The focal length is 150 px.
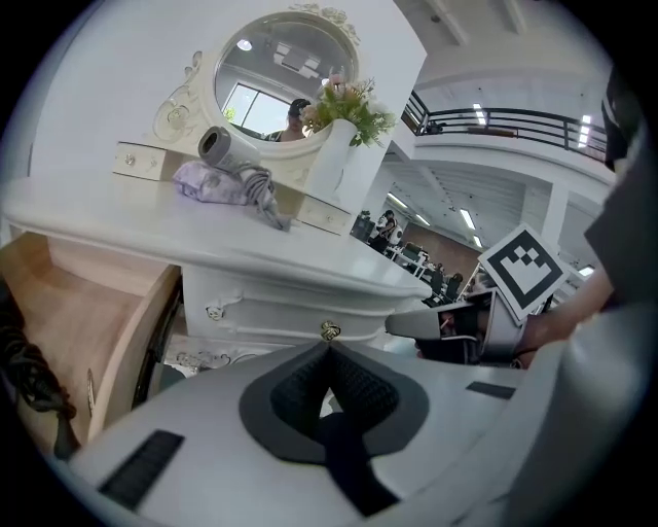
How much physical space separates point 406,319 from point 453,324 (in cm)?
5.2

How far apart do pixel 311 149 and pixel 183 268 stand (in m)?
0.49

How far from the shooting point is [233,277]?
0.489ft

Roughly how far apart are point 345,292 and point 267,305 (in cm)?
10.3

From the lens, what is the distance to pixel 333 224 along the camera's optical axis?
18.69 inches

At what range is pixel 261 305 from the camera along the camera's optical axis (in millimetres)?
182

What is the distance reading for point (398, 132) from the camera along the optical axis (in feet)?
6.99

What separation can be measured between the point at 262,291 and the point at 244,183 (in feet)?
0.68

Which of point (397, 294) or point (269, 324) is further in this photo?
point (397, 294)

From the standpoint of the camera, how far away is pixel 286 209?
1.376ft

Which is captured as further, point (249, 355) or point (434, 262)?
point (434, 262)

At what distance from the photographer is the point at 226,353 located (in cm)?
19.4

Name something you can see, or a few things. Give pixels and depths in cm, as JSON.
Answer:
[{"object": "small brass knob", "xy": [329, 331], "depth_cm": 21.8}]

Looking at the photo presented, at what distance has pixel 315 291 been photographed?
0.634ft

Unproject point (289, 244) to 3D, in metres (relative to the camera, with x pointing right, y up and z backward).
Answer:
(-0.053, 0.021, -0.216)

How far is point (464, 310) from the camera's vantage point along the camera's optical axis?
11.0cm

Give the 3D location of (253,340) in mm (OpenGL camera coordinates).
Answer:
(-110, -121, -204)

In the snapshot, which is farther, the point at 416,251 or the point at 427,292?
the point at 416,251
